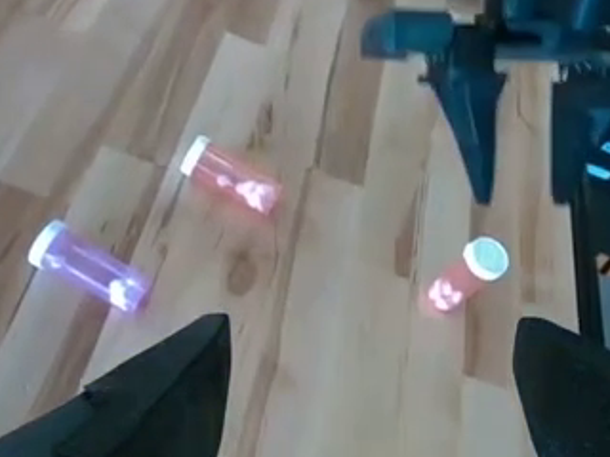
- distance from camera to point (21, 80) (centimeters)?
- 40.9 cm.
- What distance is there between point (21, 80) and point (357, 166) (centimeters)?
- 23.5 cm.
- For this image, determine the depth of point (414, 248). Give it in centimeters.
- 43.8 cm.
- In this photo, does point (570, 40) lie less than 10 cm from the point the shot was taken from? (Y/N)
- N.
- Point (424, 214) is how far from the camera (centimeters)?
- 45.9 cm.
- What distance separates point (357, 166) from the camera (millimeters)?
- 462 mm.
